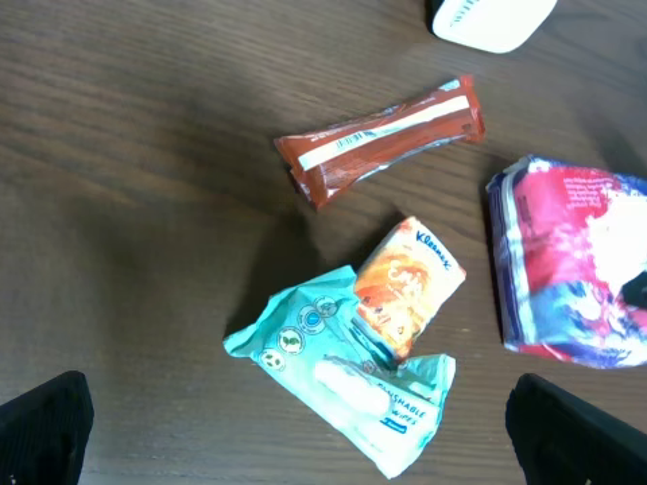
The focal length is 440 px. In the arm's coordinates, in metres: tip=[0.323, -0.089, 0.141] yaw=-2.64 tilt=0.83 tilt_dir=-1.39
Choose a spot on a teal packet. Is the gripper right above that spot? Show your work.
Teal packet: pixel (379, 403)
Spot straight below the gripper: (201, 392)
Error right in the picture ≈ 0.080 m
Error up in the picture ≈ -0.004 m
Picture right, in the arm's axes = (cos(yaw), sin(yaw)) = (cos(-2.64), sin(-2.64)) = (-0.877, -0.481)
Picture up, in the arm's axes = (-sin(yaw), cos(yaw)) = (0.481, -0.877)
Move = error right · picture right + error up · picture up = 0.080 · (-0.877, -0.481) + (-0.004) · (0.481, -0.877) = (-0.072, -0.035) m
Target = tip + move = (0.323, -0.089) + (-0.072, -0.035) = (0.251, -0.124) m
Distance to move = √((-0.072)² + (-0.035)²) = 0.080 m
Lined up (within 0.02 m)? 0.080 ≥ 0.02, so no
